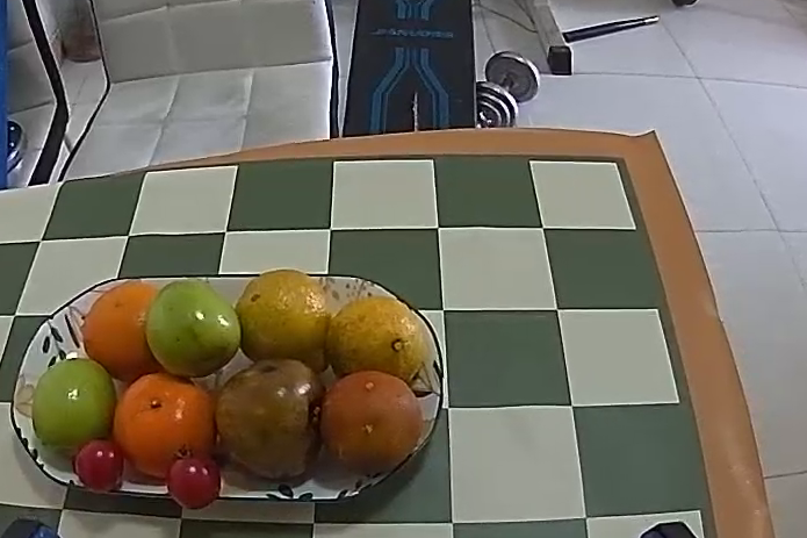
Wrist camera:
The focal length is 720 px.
If the image were mirrored left-to-right, which side would the darker orange at (369, 422) be on relative to the green apple, right or left?
Answer: Left
Would cropping away the right half of the photo leave the green apple in it?
Answer: Yes
Suppose the image were accidentally flipped top-to-bottom. On which side of centre would the dull brownish-green fruit at (268, 418) then be, right or left?
Answer: Left
Hit the oval plate at (42, 337) from its left side, as seen in the image: would it move toward the picture's middle?
Answer: Yes
